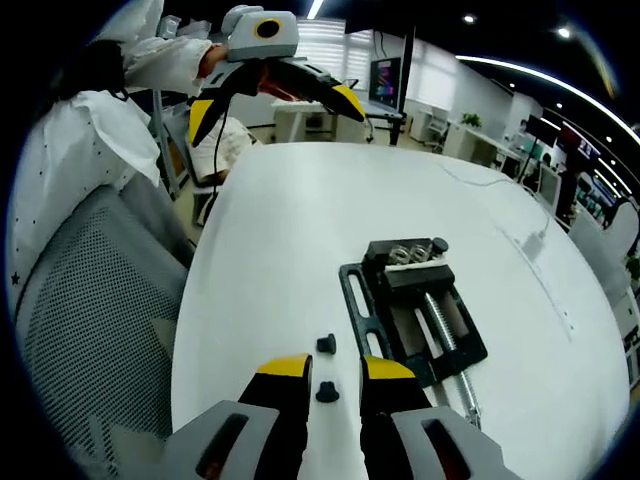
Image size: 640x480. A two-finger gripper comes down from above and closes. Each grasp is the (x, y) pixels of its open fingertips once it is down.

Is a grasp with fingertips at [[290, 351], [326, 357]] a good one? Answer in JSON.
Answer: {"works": false, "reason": "finger_hits_object"}

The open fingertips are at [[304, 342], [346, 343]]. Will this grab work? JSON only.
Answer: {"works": true}

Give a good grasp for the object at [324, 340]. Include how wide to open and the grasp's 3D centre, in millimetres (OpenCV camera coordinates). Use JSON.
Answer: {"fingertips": [[304, 341], [348, 349]], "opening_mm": 39, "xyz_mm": [-3, 80, 177]}

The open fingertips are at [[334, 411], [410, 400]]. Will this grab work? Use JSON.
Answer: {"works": false, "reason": "misses"}

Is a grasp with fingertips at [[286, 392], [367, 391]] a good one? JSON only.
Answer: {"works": true}

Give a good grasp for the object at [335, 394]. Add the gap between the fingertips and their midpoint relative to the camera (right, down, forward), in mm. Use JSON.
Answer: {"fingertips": [[307, 380], [349, 405]], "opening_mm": 41, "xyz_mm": [-1, 111, 146]}

